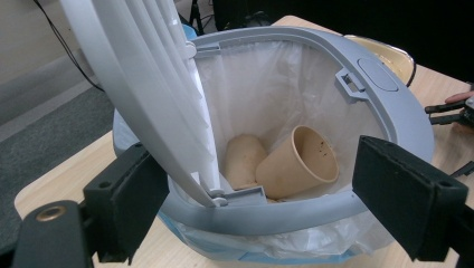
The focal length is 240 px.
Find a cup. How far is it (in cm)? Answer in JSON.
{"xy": [299, 166], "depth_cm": 26.5}
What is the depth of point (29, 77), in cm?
147.8
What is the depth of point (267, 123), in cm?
34.9
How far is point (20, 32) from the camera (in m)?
1.12
